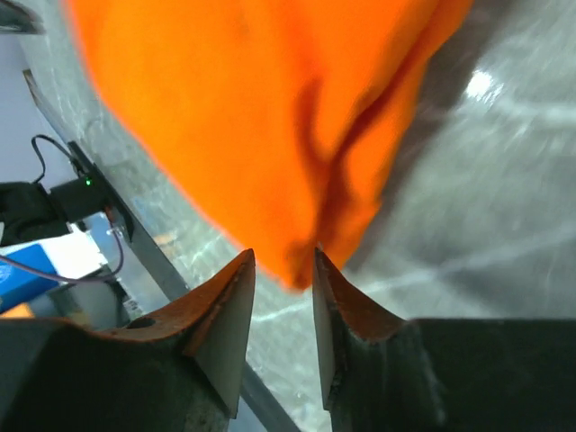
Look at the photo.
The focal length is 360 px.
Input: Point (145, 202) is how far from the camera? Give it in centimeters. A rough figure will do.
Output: ~43 centimeters
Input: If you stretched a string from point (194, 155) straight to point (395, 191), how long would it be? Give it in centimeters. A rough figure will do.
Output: ~9 centimeters
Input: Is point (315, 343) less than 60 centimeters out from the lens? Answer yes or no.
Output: Yes
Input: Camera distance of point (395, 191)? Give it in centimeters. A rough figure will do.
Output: ~14 centimeters
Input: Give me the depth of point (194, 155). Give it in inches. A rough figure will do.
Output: ~7 inches
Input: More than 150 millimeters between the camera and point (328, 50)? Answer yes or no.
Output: No
